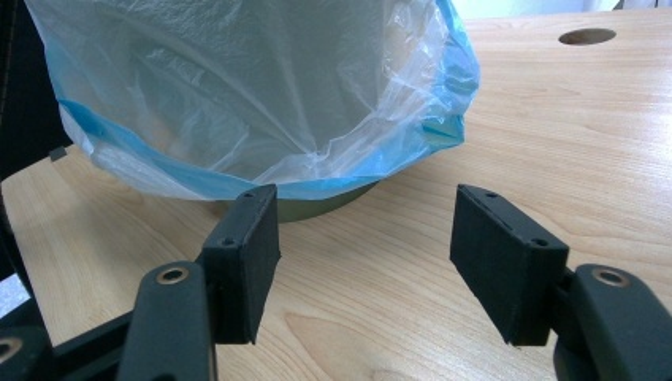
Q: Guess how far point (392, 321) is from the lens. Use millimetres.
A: 168
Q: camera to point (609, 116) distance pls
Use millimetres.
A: 249
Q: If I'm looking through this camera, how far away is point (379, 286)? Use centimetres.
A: 18.6
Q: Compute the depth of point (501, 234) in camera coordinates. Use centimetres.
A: 7.8
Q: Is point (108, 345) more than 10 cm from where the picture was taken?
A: no
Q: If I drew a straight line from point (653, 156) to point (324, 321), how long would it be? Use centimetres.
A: 22.1
